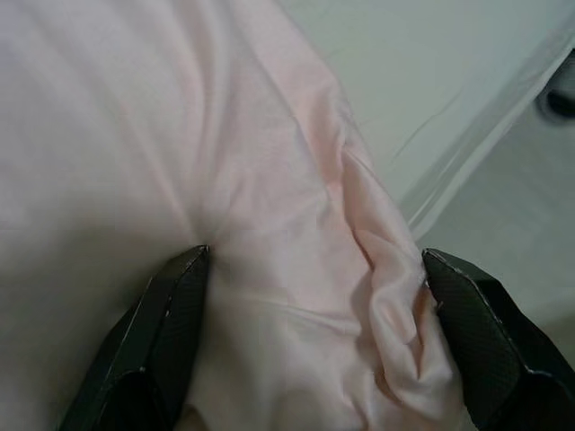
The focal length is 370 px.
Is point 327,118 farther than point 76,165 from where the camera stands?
Yes

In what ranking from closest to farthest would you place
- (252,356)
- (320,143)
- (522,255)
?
1. (252,356)
2. (320,143)
3. (522,255)

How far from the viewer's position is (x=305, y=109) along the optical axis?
120 millimetres

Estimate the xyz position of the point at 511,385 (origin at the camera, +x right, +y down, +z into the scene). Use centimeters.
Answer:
(4.3, 3.3, 6.9)

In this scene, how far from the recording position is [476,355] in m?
0.079

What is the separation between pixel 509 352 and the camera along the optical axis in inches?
2.73

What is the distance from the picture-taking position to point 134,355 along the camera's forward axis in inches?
2.62

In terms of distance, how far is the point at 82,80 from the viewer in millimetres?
91

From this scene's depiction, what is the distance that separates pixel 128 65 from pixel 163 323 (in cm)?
6.4

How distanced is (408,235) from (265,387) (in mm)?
54

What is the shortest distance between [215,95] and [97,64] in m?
0.030

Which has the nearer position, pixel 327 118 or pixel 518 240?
pixel 327 118

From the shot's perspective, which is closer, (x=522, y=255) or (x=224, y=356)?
(x=224, y=356)

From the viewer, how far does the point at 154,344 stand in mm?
68

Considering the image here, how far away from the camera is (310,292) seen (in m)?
0.093

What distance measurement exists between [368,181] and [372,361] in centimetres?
4.9

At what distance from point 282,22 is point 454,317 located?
0.105m

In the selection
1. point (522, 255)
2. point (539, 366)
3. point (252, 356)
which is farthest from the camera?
point (522, 255)

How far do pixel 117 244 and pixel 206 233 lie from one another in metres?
0.022

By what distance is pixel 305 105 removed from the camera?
0.395 ft

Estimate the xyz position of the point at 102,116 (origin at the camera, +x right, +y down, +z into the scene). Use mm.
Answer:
(-45, -23, 88)

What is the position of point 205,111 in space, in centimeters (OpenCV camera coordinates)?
(-2.2, -2.7, 9.9)

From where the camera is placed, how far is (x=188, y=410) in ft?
0.276
